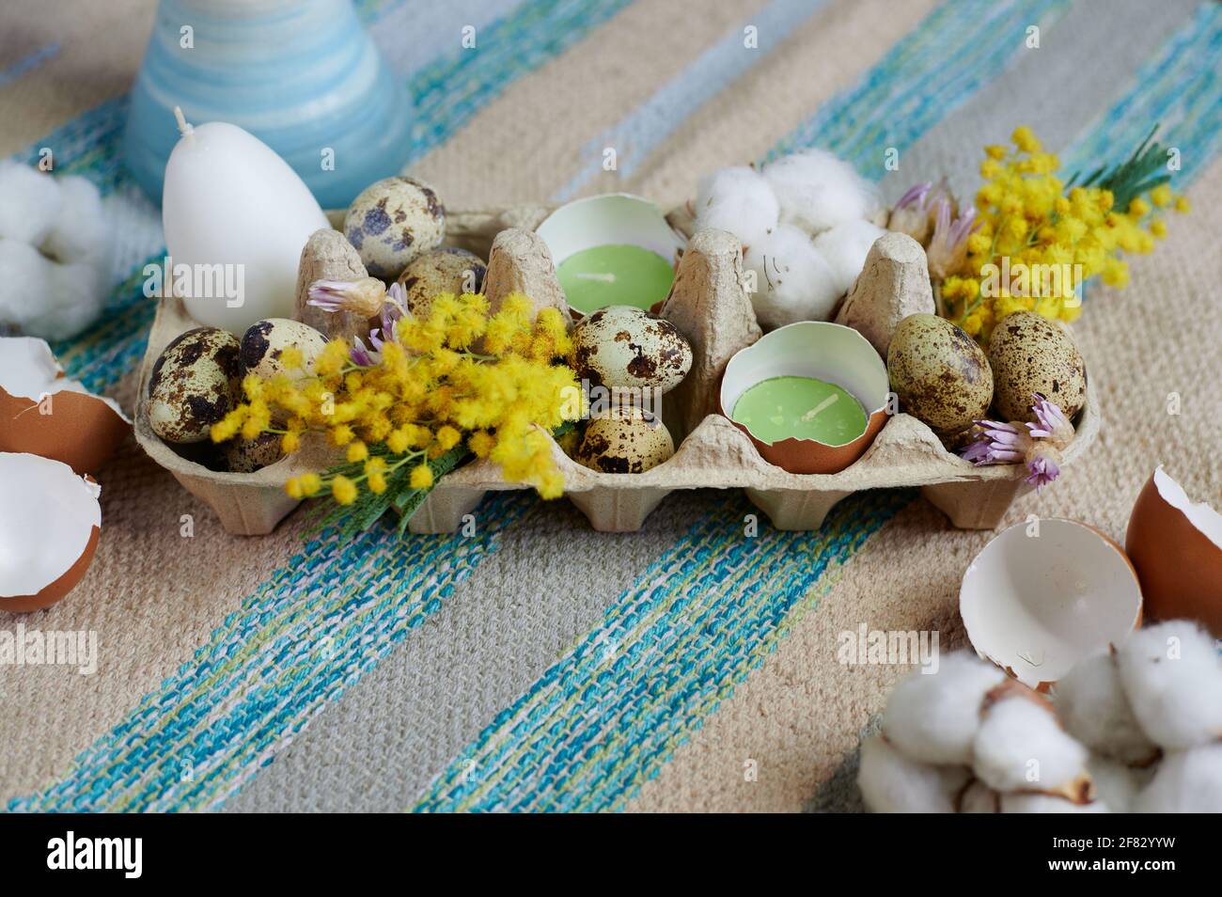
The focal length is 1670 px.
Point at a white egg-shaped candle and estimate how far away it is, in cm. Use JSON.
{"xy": [232, 225], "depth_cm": 44.6}
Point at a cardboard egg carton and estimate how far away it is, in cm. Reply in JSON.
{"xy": [685, 404], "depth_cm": 46.3}
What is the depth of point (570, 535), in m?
0.47
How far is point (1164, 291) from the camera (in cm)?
53.5
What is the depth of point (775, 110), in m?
0.59
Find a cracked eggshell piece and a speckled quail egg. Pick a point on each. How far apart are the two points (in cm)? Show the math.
Cracked eggshell piece: at (1049, 599), depth ≈ 43.9 cm
Speckled quail egg: at (630, 350), depth ≈ 42.9 cm
Offset across the image ≈ 12.8 cm
Depth offset = 43.9 - 42.9 = 1.0 cm
Distance = √(offset across the image² + depth offset²) = √(12.8² + 1.0²) = 12.8 cm
